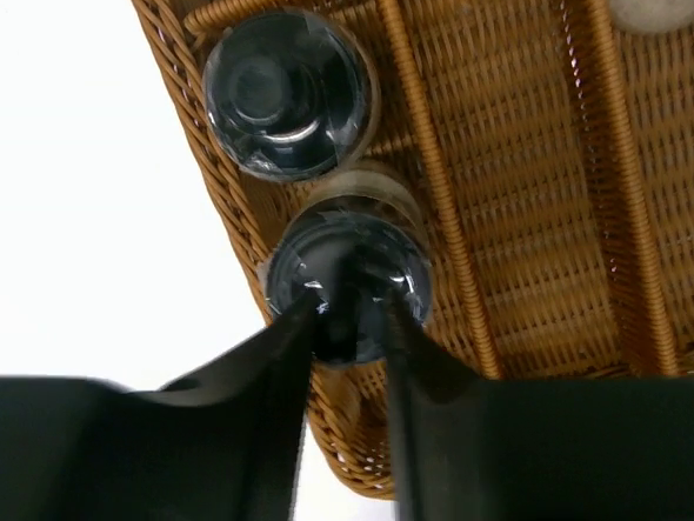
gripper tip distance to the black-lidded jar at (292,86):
7cm
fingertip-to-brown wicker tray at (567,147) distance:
17cm
